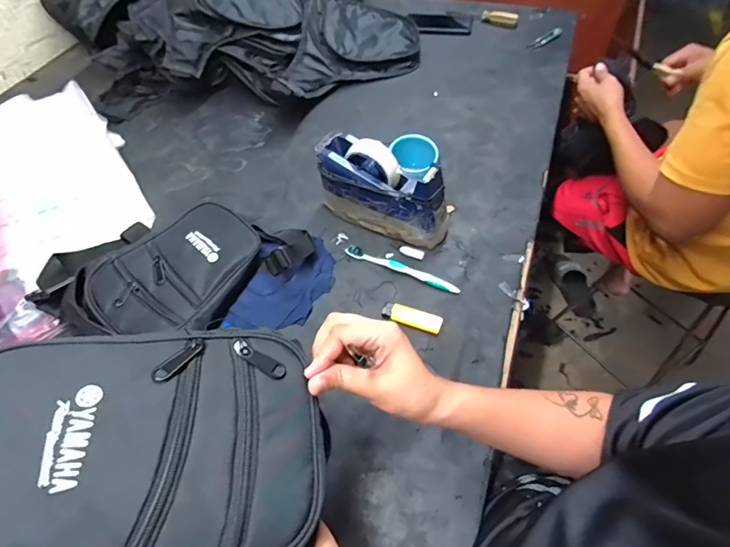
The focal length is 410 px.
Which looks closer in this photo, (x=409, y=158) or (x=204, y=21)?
(x=409, y=158)

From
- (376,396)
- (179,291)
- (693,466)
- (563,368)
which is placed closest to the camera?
(693,466)

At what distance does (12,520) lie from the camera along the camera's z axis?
217mm

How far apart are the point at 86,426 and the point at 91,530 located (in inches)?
2.30

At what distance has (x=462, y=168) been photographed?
28.13 inches

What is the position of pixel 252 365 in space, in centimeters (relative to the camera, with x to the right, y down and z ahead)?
(-8.6, 7.1, 31.1)

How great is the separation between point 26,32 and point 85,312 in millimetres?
920

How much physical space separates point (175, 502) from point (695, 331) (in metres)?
1.48

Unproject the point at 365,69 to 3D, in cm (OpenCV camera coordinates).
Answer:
(0.3, -44.1, 89.5)

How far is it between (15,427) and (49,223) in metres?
0.53

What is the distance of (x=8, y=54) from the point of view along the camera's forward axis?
39.18 inches

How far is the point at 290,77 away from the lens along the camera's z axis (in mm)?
833

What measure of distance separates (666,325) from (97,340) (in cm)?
165.8

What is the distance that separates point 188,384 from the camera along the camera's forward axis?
0.943ft

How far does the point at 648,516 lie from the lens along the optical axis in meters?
0.21

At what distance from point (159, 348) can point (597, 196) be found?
89.4cm

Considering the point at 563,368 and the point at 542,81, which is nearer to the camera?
the point at 542,81

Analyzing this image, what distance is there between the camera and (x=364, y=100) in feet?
2.84

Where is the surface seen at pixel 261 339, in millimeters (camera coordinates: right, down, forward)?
(-83, 54, 330)

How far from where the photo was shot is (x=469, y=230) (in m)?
0.63

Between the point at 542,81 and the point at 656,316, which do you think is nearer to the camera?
the point at 542,81

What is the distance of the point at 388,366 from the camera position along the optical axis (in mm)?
311

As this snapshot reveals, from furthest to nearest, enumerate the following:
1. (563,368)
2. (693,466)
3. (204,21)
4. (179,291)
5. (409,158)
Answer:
(563,368) → (204,21) → (409,158) → (179,291) → (693,466)
